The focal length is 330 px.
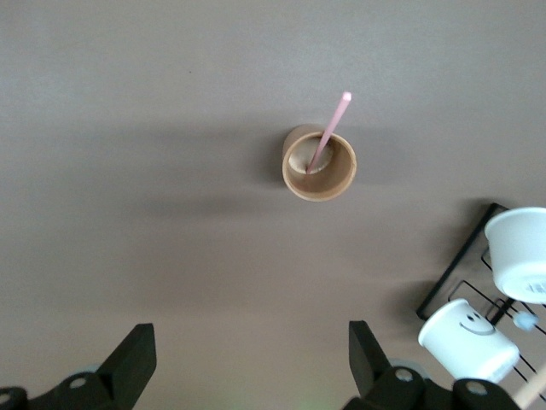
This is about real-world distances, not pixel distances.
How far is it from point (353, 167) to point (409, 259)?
0.25 metres

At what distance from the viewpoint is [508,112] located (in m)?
0.46

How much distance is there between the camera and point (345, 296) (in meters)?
0.56

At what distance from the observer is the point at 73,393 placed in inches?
3.85

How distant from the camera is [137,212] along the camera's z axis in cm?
52.4

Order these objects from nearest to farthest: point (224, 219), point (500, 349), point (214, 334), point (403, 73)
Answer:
point (500, 349) → point (403, 73) → point (224, 219) → point (214, 334)

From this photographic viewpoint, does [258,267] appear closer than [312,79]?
No

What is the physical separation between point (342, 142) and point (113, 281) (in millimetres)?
452

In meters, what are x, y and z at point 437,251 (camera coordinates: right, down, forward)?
(0.262, 0.073, 0.532)

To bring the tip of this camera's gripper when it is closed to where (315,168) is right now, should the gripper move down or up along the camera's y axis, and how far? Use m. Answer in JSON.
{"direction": "up", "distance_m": 0.114}

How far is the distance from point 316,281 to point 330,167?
8.15 inches

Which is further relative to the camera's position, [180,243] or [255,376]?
[255,376]

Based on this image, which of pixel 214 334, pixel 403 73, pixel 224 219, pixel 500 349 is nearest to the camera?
pixel 500 349

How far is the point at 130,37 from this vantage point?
0.45m

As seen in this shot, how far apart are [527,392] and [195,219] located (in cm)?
49.7

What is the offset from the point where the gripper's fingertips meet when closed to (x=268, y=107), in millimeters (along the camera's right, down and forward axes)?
(1, -201, 306)

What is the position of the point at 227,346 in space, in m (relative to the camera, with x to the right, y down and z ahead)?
(-0.088, 0.257, 0.604)

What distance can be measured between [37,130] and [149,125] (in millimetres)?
171

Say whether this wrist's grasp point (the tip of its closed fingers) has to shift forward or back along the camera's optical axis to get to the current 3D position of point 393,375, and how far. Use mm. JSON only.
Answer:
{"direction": "back", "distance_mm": 60}

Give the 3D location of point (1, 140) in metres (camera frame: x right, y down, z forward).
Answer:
(-0.412, -0.099, 0.492)

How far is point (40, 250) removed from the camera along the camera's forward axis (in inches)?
21.62

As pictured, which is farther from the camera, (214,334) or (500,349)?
(214,334)

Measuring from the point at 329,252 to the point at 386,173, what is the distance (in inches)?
5.99

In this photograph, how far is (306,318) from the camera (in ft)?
1.90

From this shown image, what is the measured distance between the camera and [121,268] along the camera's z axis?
557mm

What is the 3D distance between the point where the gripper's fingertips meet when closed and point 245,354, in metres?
0.50

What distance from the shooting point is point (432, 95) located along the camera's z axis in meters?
0.46
